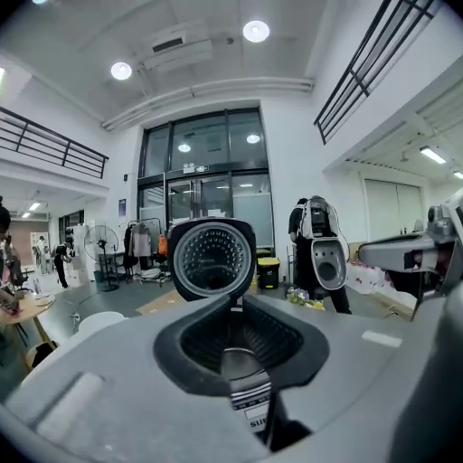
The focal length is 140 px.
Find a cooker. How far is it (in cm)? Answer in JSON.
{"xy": [212, 256], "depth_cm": 39.3}
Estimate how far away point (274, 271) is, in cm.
237.7
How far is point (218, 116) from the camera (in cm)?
312.3
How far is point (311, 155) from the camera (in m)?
2.57
